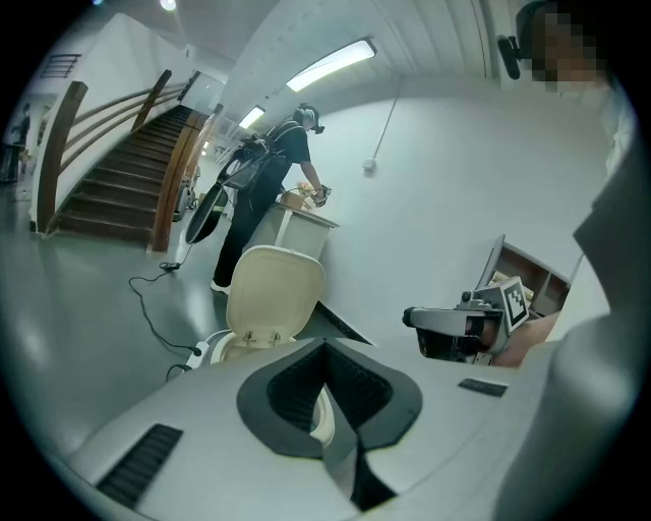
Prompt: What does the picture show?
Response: A fisheye view of a large indoor space with a dark gripper in front, a raised toilet lid, a staircase, and a person in dark clothes standing at a cabinet by a white wall.

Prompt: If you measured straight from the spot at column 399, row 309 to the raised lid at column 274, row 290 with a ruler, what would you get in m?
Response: 0.910 m

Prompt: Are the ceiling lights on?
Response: Yes, they're lit.

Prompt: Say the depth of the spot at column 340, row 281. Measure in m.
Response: 1.269 m

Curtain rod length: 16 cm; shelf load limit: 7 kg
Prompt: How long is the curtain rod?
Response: 16 cm

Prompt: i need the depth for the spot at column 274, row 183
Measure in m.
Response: 0.909 m

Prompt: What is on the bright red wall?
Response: The wall is actually white, with a small box and a thin conduit or cord on it.

